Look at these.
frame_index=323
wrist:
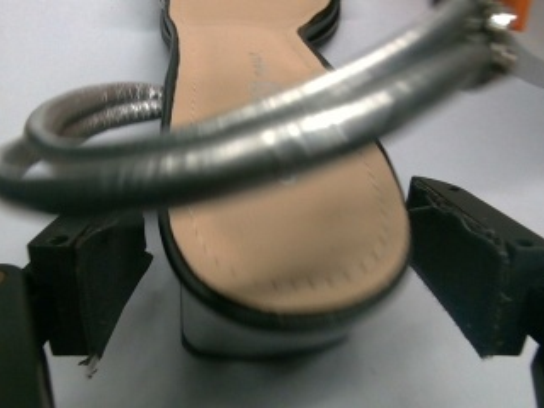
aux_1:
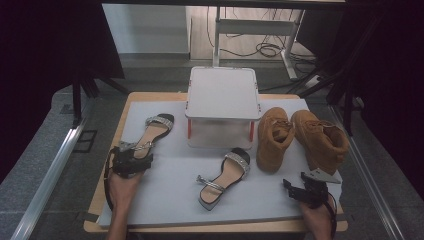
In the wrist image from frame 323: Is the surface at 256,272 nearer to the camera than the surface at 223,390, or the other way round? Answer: the surface at 256,272
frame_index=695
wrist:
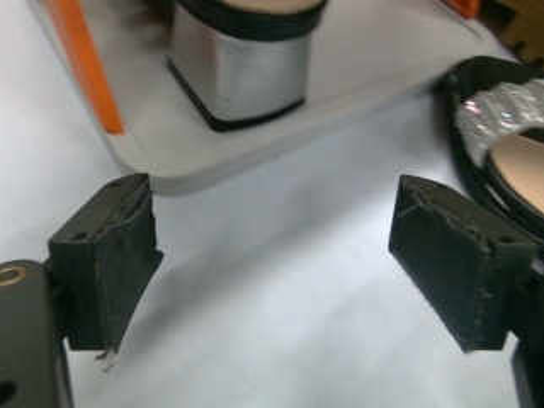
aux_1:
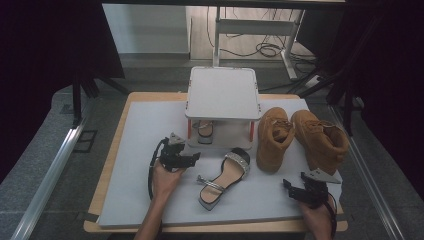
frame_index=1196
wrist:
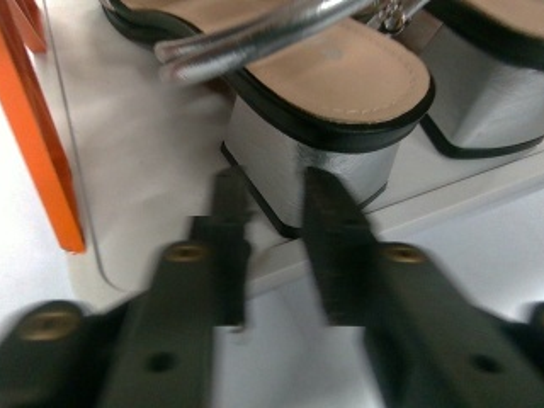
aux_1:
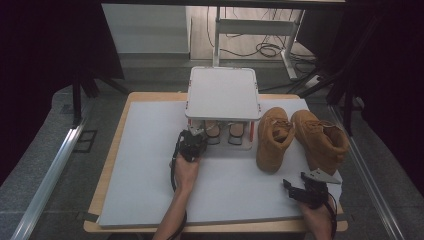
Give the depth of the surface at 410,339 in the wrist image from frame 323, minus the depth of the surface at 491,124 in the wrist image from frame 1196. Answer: -2.9 cm
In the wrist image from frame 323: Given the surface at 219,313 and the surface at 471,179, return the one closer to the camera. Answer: the surface at 219,313
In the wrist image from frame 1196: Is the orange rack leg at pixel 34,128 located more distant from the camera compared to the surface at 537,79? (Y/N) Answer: N
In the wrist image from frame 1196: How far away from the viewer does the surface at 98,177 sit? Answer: ~13.5 cm
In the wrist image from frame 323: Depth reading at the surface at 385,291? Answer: ~7.0 cm
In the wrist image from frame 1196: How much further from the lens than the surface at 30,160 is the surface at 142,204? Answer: ~3.0 cm
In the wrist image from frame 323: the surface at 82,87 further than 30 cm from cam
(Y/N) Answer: N
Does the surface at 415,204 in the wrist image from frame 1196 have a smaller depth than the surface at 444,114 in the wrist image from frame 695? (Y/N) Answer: Y
